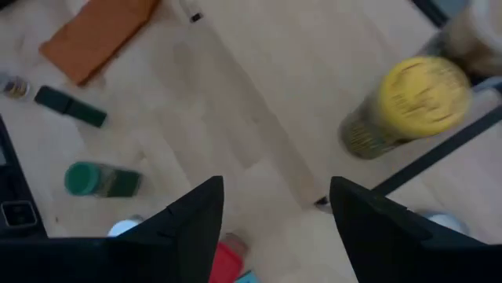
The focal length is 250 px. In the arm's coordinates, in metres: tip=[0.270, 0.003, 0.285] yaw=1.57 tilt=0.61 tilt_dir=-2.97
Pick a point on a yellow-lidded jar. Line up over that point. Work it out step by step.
Yellow-lidded jar: pixel (416, 102)
Spot straight below the gripper: (282, 199)
Error right in the picture ≈ 0.081 m
Error up in the picture ≈ 0.050 m
Picture right, in the arm's axes = (cos(yaw), sin(yaw)) = (cos(1.57), sin(1.57)) = (0.001, 1.000)
Picture up, in the arm's axes = (-sin(yaw), cos(yaw)) = (-1.000, 0.001)
Move = error right · picture right + error up · picture up = 0.081 · (0.001, 1.000) + 0.050 · (-1.000, 0.001) = (-0.050, 0.081) m
Goal = tip + move = (0.270, 0.003) + (-0.050, 0.081) = (0.220, 0.084) m
Length of the move = √((-0.050)² + 0.081²) = 0.095 m
Lined up before moving (within 0.02 m)? 0.095 ≥ 0.02, so no
